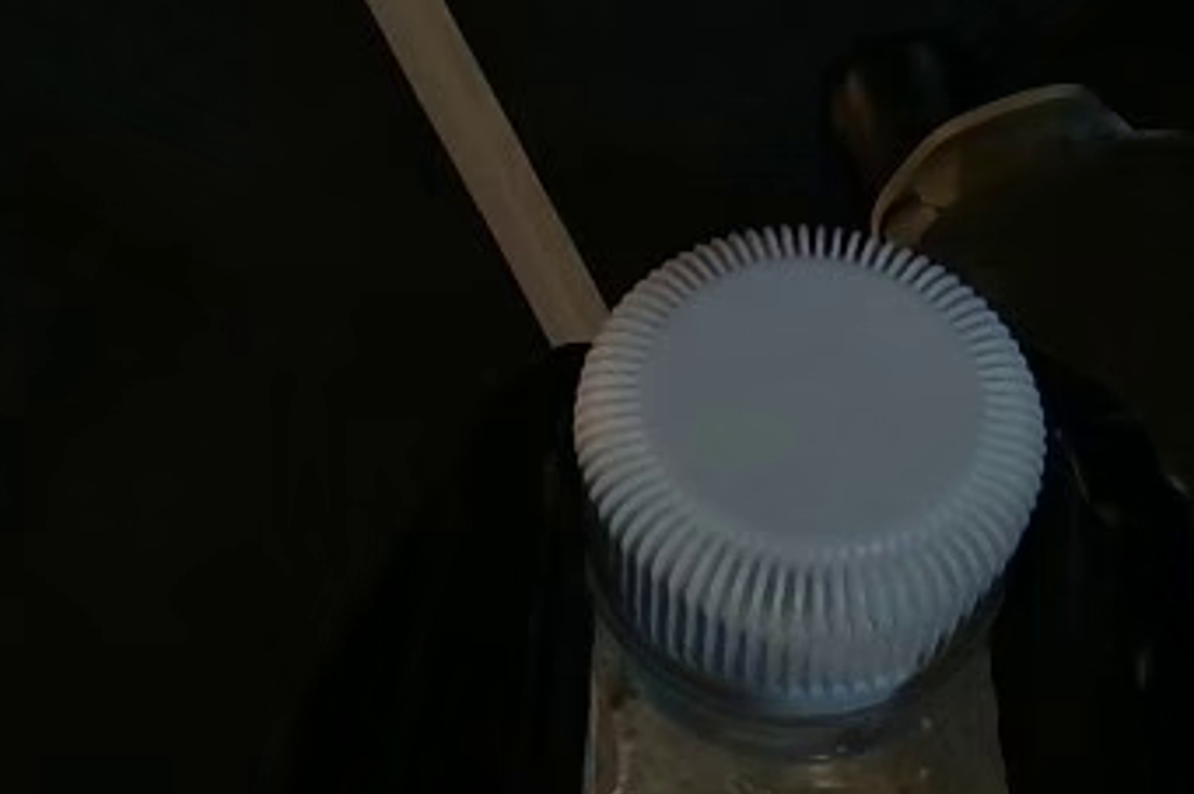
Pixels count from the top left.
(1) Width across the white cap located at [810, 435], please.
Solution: 2.8 centimetres
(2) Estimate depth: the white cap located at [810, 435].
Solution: 8.0 centimetres
